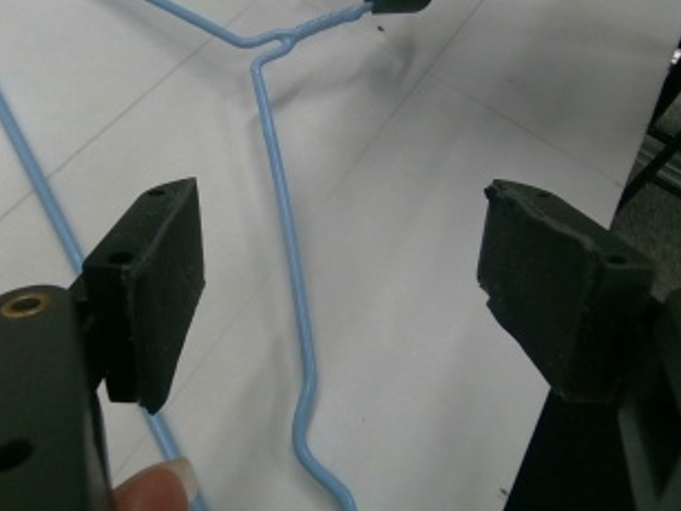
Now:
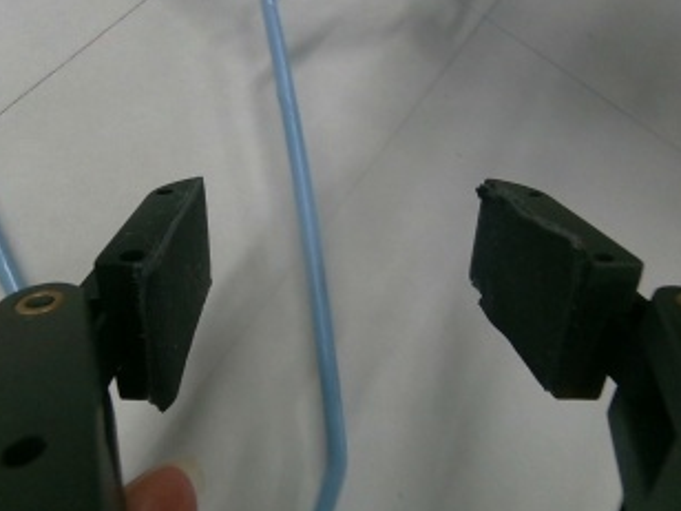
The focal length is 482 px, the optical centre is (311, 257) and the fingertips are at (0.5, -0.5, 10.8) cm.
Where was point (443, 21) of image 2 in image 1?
[392, 73]
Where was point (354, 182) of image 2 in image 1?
[325, 197]
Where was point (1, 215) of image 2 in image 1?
[75, 232]
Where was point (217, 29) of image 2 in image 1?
[223, 89]
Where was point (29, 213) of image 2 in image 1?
[93, 228]
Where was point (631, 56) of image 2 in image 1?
[543, 93]
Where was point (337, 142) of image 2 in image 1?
[311, 167]
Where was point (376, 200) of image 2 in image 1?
[343, 210]
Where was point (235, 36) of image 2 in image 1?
[236, 93]
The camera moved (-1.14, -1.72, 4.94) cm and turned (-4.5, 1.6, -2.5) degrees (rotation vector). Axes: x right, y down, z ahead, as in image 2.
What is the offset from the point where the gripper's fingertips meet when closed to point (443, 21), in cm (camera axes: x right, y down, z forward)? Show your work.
In image 1: (392, 73)
Lens distortion: small
Corrected for the turn = (392, 73) rotated by (4.5, -1.6, 2.5) degrees = (390, 33)
Shift in x = 390 - 443 = -53 px
Pixels from centre = 390 - 311 = 79 px
Depth = (focal length * move right - pixels from centre * move ahead) / shift = (482 * (-1.14) - 79 * 4.94) / (-53) = (-549.48 - 390.26) / (-53) = -939.74 / (-53) = 17.7 cm
Right of the camera = (x - centre x) * depth / focal length = (443 - 311) * 17.7 / 482 = 4.8 cm
Down from the camera = (y - centre y) * depth / focal length = (21 - 257) * 17.7 / 482 = -8.7 cm
From the fingertips = (right, down, depth) - fingertips = (4.8, -8.7, 17.7) - (0.5, -0.5, 10.8) = (4.3, -8.2, 6.9) cm
Between the fingers? no
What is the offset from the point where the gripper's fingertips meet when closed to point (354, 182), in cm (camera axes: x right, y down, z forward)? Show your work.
In image 1: (325, 197)
Lens distortion: small
Corrected for the turn = (325, 197) rotated by (4.5, -1.6, 2.5) degrees = (315, 159)
Shift in x = 315 - 354 = -39 px
Pixels from centre = 315 - 311 = 4 px
Depth = (focal length * move right - pixels from centre * move ahead) / shift = (482 * (-1.14) - 4 * 4.94) / (-39) = (-549.48 - 19.76) / (-39) = -569.24 / (-39) = 14.6 cm
Right of the camera = (x - centre x) * depth / focal length = (354 - 311) * 14.6 / 482 = 1.3 cm
Down from the camera = (y - centre y) * depth / focal length = (182 - 257) * 14.6 / 482 = -2.3 cm
From the fingertips = (right, down, depth) - fingertips = (1.3, -2.3, 14.6) - (0.5, -0.5, 10.8) = (0.8, -1.8, 3.8) cm
Between the fingers? no
